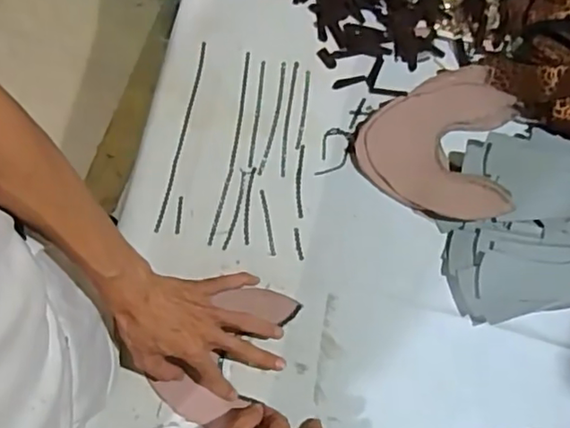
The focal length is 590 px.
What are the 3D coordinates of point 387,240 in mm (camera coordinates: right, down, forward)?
(118, 30, 692)

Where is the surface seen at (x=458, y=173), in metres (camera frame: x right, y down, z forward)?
(0.198, -0.046, 0.696)

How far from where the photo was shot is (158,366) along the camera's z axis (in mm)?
584

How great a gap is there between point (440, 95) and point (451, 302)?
247 millimetres

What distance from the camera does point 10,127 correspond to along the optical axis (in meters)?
0.39

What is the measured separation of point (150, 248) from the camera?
0.65 meters

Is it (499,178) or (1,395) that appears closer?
(1,395)

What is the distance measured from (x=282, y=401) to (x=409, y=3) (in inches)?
19.82

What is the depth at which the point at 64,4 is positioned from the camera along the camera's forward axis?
5.232ft

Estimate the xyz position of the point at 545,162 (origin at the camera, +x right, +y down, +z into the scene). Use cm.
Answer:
(28.9, -5.7, 68.4)

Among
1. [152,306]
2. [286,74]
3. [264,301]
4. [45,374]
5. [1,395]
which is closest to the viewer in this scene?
[1,395]

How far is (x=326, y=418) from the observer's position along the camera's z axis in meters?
0.64

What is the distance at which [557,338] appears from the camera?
2.242 feet

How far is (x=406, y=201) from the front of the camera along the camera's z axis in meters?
0.70

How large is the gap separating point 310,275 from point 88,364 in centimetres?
26.5

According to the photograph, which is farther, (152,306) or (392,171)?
(392,171)

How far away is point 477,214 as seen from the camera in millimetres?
686

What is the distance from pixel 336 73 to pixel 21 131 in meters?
0.43

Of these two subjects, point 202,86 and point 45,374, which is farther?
point 202,86

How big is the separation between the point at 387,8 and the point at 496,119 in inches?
7.44

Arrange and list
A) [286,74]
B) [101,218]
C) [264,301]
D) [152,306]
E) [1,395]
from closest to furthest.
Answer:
[1,395] → [101,218] → [152,306] → [264,301] → [286,74]

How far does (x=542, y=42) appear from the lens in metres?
0.69

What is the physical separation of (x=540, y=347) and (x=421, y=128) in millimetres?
281
